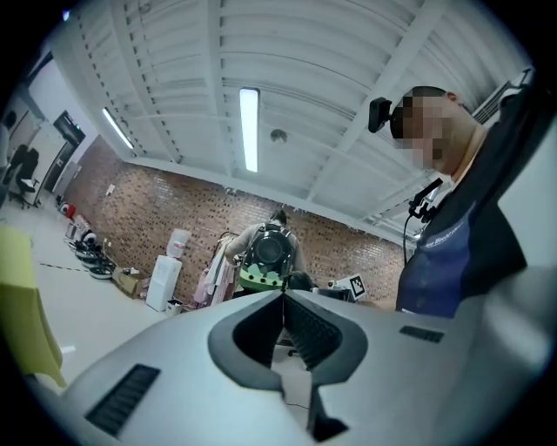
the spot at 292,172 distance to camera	2.37 m
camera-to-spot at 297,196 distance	2.72 m
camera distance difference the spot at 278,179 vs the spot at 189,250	0.67 m
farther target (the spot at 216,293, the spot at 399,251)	The spot at 399,251
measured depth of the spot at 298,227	2.50 m
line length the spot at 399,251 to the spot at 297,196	3.09 m
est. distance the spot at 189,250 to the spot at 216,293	1.05 m
